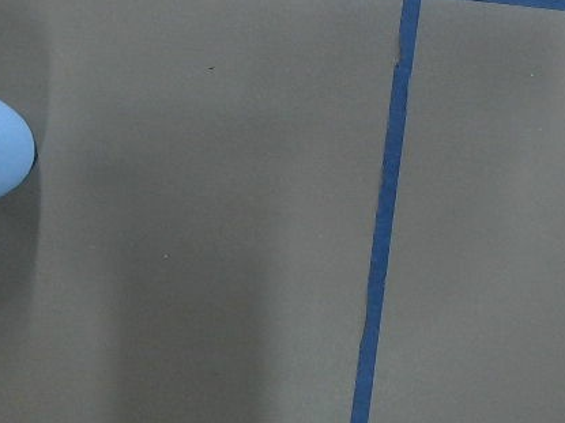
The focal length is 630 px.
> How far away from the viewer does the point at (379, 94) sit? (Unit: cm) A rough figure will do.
Looks like 35 centimeters.
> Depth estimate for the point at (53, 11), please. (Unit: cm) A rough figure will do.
It's roughly 37 centimeters from the lens.
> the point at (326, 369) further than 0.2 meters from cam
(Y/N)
Y
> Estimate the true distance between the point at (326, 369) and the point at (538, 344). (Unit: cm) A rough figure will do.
~12 centimeters
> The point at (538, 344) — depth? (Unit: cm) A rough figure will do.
36 centimeters.
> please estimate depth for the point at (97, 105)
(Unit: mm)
Looks like 372 millimeters.
